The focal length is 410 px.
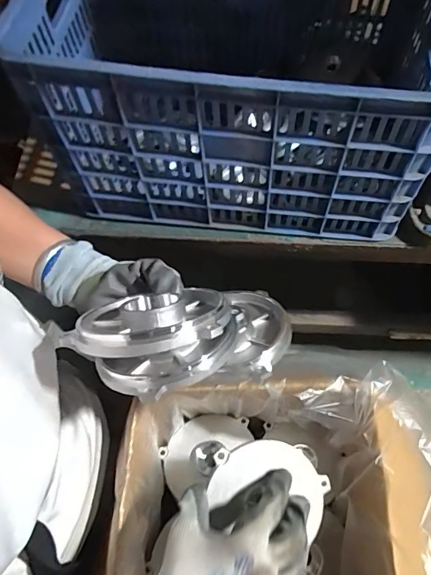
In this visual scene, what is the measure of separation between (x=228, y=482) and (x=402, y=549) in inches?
6.52

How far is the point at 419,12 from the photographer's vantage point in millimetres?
719

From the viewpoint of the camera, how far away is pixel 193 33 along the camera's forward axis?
2.875ft

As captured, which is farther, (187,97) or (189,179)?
(189,179)

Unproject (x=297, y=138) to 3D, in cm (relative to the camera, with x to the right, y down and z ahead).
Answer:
(11.5, -20.2, 55.5)

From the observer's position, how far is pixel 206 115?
552 millimetres

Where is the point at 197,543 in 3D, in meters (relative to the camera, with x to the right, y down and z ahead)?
(-0.012, 0.196, 0.316)

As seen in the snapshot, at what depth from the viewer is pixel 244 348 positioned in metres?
0.364

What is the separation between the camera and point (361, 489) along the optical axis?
15.57 inches

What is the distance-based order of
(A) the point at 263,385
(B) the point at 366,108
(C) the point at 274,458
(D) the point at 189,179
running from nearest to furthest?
1. (C) the point at 274,458
2. (A) the point at 263,385
3. (B) the point at 366,108
4. (D) the point at 189,179

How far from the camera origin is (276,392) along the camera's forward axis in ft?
1.446

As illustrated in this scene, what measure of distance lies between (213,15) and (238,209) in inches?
16.98

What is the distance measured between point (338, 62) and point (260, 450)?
2.441ft

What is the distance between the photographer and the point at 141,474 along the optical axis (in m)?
0.426

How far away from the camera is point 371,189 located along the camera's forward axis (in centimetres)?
69.4

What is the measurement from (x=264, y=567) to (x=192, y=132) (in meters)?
0.504

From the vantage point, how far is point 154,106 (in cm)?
55.5

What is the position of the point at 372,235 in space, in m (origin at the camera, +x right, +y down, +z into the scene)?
(0.291, -0.096, 0.723)

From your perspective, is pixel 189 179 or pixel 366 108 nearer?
pixel 366 108

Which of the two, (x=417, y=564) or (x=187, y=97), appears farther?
(x=187, y=97)

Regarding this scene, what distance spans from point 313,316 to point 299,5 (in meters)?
0.734

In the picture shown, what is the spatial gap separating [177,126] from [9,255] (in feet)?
0.972

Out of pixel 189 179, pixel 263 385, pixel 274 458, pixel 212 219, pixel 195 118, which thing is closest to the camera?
pixel 274 458
